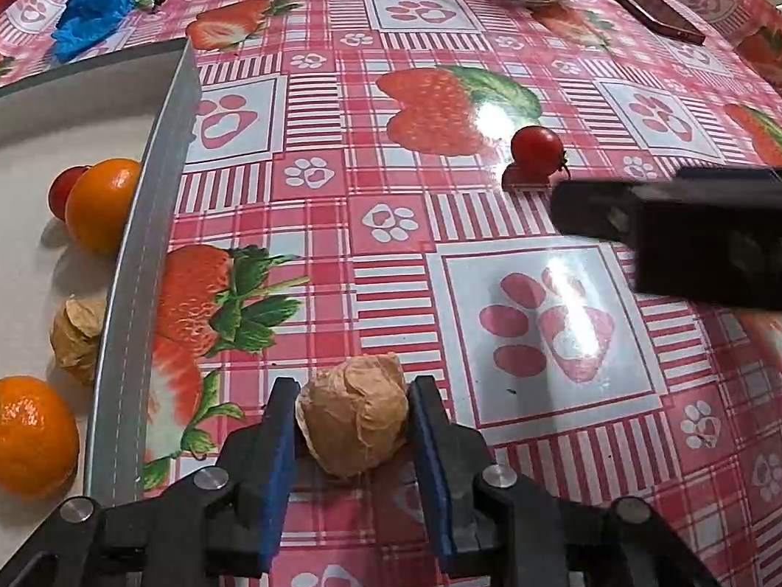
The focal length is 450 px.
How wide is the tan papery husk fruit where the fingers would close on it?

27mm

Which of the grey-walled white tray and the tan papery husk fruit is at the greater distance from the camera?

the grey-walled white tray

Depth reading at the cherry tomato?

167mm

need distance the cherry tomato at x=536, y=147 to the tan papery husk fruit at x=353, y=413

130mm

